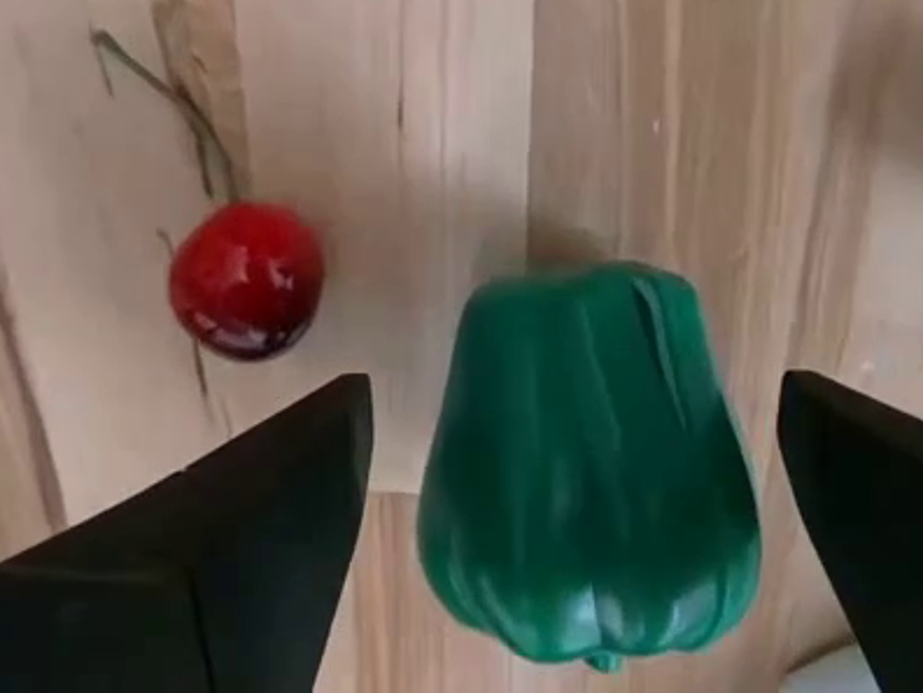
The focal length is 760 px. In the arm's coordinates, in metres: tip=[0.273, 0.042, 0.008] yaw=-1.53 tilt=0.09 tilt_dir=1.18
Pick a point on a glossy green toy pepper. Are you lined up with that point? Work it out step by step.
Glossy green toy pepper: pixel (586, 465)
Spot straight below the gripper: (586, 403)
Gap right in the picture: about 0.000 m
Gap up in the picture: about 0.003 m
Picture right, in the arm's axes = (cos(yaw), sin(yaw)) = (cos(-1.53), sin(-1.53)) = (0.041, -0.999)
Picture up, in the arm's axes = (-sin(yaw), cos(yaw)) = (0.999, 0.041)
Move = gap right * picture right + gap up * picture up = 0.000 * (0.041, -0.999) + 0.003 * (0.999, 0.041) = (0.003, 0.000) m
New position = tip + move = (0.273, 0.042) + (0.003, 0.000) = (0.276, 0.042) m
Length of the move = sqrt(0.003^2 + 0.000^2) = 0.003 m
Lined up (within 0.02 m)? 0.003 < 0.02, so yes
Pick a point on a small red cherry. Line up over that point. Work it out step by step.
Small red cherry: pixel (250, 278)
Spot straight below the gripper: (586, 403)
Gap right in the picture: about -0.048 m
Gap up in the picture: about 0.018 m
Picture right, in the arm's axes = (cos(yaw), sin(yaw)) = (cos(-1.53), sin(-1.53)) = (0.041, -0.999)
Picture up, in the arm's axes = (-sin(yaw), cos(yaw)) = (0.999, 0.041)
Move = gap right * picture right + gap up * picture up = -0.048 * (0.041, -0.999) + 0.018 * (0.999, 0.041) = (0.016, 0.049) m
New position = tip + move = (0.273, 0.042) + (0.016, 0.049) = (0.289, 0.091) m
Length of the move = sqrt(0.016^2 + 0.049^2) = 0.052 m
Lined up to begin with (within 0.02 m)? 0.052 >= 0.02, so no
